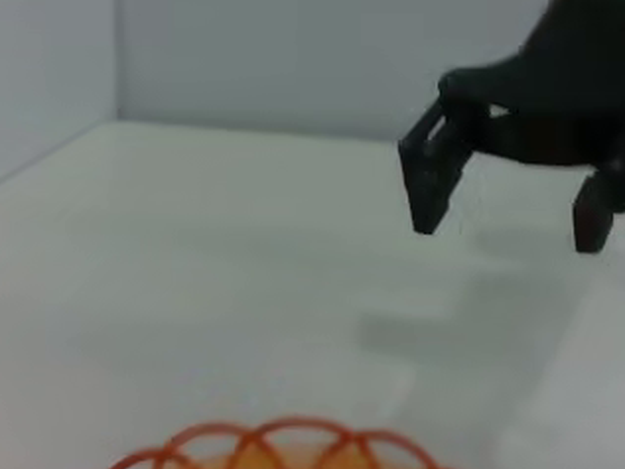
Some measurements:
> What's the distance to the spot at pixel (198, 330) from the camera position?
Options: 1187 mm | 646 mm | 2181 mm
646 mm
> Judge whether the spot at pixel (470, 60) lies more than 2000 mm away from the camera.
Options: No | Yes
No
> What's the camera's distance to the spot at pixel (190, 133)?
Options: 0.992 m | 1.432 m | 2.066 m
0.992 m
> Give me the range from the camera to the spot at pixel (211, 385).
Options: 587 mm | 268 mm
587 mm
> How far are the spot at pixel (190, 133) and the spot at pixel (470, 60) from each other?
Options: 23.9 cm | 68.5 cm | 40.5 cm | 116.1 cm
23.9 cm
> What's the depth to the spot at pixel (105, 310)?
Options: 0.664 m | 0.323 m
0.664 m
